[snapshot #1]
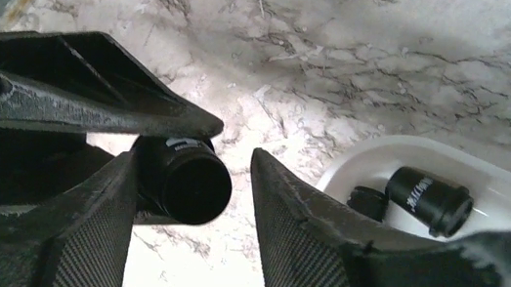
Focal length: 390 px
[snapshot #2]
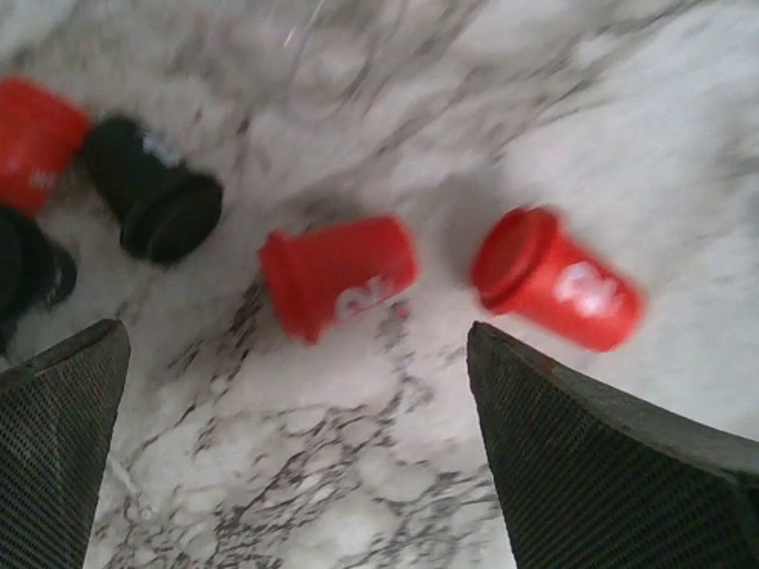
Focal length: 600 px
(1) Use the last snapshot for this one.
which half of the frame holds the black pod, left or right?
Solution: Left.
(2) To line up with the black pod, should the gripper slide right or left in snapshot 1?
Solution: Right.
